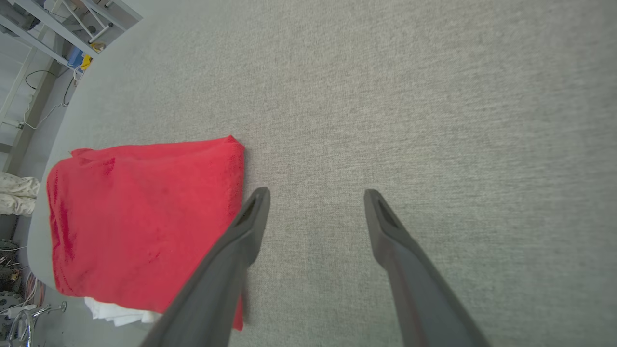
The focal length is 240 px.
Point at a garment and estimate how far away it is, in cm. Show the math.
Pixel: (146, 199)
Edge pixels: (143, 145), (156, 311)
Apparent size = √((156 − 143)² + (311 − 145)²) = 167 px
True size ≈ 14.1 cm
Depth = focal length × true size / apparent size = 240 × 14.1 / 167 = 20.3 cm
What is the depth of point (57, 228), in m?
0.221
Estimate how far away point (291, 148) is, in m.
0.169
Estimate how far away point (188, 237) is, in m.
0.171
